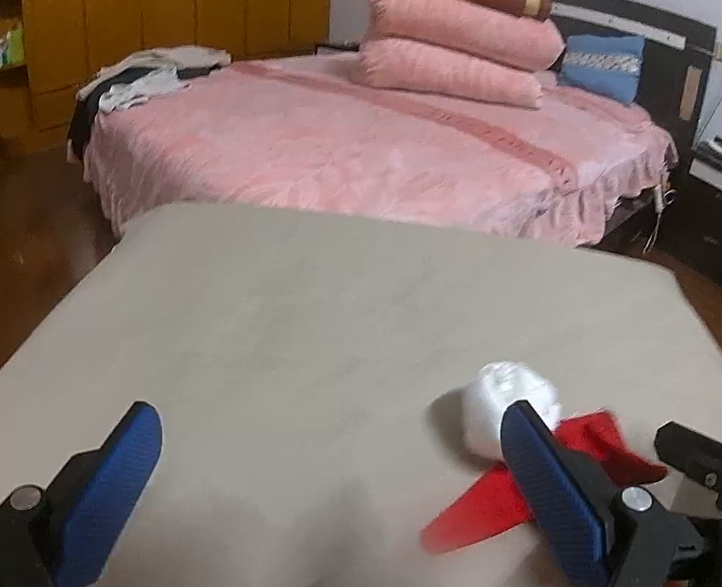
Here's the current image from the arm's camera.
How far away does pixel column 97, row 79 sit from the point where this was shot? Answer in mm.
Roughly 1244 millimeters

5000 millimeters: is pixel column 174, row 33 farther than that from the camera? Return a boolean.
False

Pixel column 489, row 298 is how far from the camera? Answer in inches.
Roughly 13.8 inches

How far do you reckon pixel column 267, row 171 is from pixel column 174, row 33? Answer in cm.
Roughly 260.8 centimeters

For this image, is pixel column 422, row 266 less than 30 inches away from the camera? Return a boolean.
True

